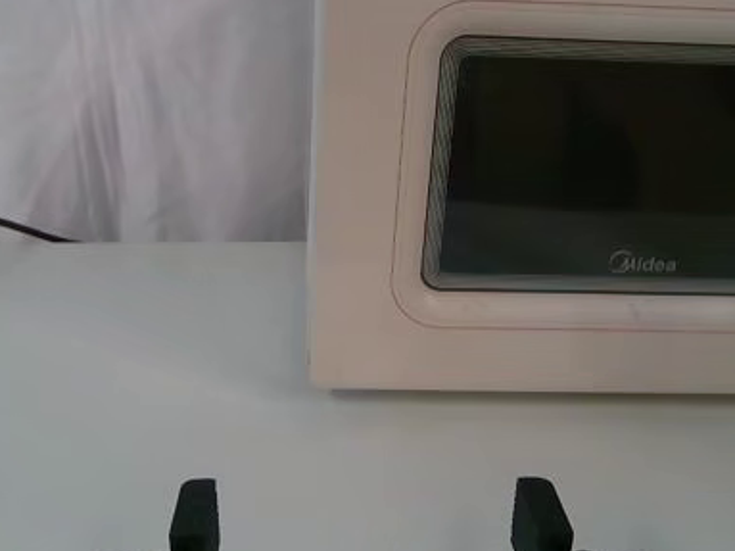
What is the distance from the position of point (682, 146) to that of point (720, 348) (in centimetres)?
11.5

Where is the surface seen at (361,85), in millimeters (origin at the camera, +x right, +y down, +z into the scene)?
(-3, -84, 334)

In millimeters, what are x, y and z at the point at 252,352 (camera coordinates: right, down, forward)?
(-70, 46, 460)

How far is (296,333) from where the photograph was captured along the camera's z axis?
1.595 ft

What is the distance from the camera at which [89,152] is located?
638 millimetres

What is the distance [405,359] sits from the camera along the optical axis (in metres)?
0.398

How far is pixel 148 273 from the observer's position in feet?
1.825

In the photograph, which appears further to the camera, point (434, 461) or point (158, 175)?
point (158, 175)

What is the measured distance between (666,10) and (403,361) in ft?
0.675

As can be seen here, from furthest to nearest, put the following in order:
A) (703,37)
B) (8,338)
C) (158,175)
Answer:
1. (158,175)
2. (8,338)
3. (703,37)

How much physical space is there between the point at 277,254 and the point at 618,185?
30.2 cm

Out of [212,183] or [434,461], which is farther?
[212,183]

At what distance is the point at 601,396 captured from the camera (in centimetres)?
43.3

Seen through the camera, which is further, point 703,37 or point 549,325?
point 549,325

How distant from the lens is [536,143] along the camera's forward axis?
359 millimetres

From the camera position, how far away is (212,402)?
40.9 cm

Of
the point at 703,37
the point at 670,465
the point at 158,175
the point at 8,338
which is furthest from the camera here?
the point at 158,175

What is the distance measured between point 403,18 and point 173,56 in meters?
0.350

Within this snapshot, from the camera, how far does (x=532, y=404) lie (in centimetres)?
42.1

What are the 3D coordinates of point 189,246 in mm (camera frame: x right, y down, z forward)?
(-145, -23, 607)

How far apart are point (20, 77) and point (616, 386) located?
0.512 meters

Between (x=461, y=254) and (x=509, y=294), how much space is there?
0.112 ft

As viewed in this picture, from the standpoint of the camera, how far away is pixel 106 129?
2.073 ft
